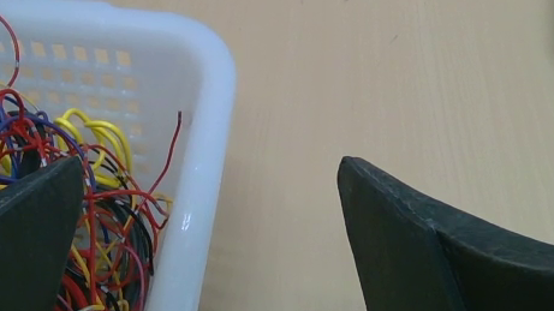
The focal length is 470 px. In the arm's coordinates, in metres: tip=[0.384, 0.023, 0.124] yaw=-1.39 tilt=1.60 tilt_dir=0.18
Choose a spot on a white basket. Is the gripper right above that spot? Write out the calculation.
White basket: at (131, 66)
Spot straight below the gripper: (211, 176)
Gap right in the picture: about -0.037 m
Gap up in the picture: about 0.065 m
Picture right, in the arm's axes = (cos(yaw), sin(yaw)) = (cos(-1.39), sin(-1.39)) = (0.180, -0.984)
Picture up, in the arm's axes = (-sin(yaw), cos(yaw)) = (0.984, 0.180)
Move = gap right * picture right + gap up * picture up = -0.037 * (0.180, -0.984) + 0.065 * (0.984, 0.180) = (0.057, 0.048) m
Target = tip + move = (0.384, 0.023) + (0.057, 0.048) = (0.441, 0.071) m
Distance to move = sqrt(0.057^2 + 0.048^2) = 0.075 m
Lined up (within 0.02 m)? 0.075 >= 0.02, so no
